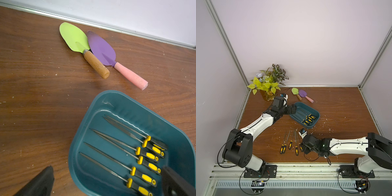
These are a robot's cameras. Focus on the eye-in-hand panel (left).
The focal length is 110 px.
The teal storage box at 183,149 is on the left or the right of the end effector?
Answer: Right
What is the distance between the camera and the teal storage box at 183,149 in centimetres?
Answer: 25.1 cm
